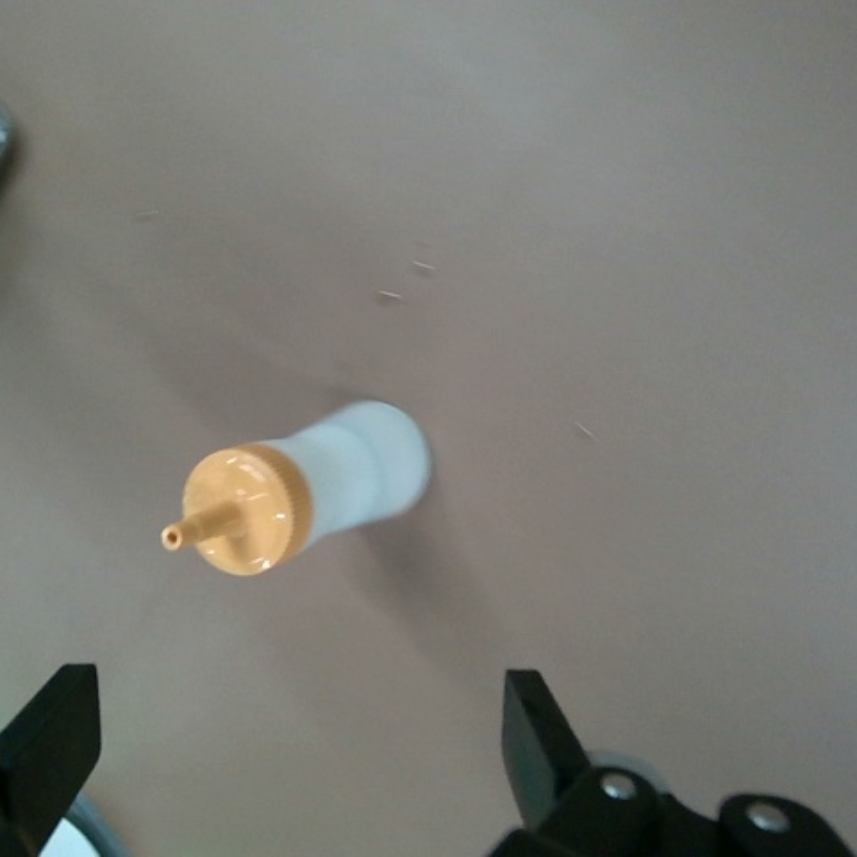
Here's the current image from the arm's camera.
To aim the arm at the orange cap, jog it 2.9 cm to the left and 2.0 cm up.
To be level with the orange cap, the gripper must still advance 11.1 cm.
